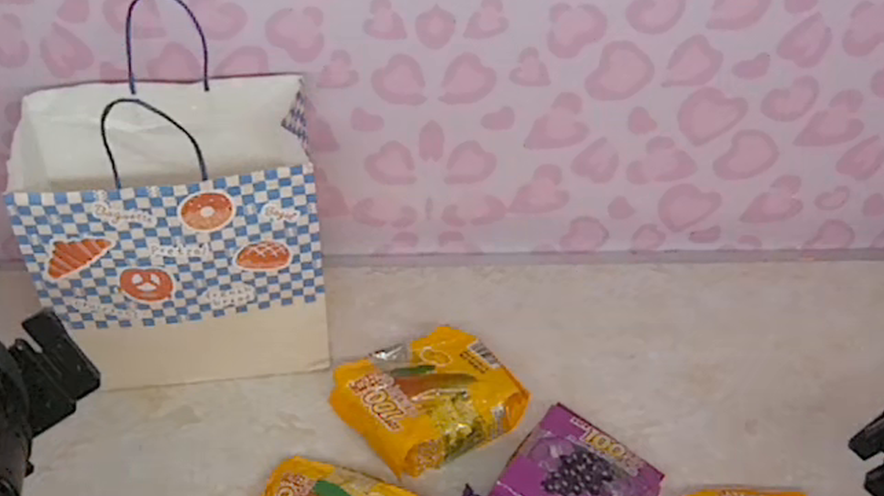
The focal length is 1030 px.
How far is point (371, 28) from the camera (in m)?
1.032
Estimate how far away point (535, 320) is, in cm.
118.9
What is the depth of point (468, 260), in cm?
124.7
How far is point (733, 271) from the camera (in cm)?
122.9
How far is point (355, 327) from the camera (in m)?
1.177
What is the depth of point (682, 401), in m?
1.110
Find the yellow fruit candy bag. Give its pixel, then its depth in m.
(299, 495), 0.959 m
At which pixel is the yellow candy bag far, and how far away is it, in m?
(429, 399), 1.030 m
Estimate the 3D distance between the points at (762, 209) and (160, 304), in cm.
71.1
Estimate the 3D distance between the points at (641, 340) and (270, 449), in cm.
43.3
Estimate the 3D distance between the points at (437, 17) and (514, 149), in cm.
18.5
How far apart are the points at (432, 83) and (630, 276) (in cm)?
34.2
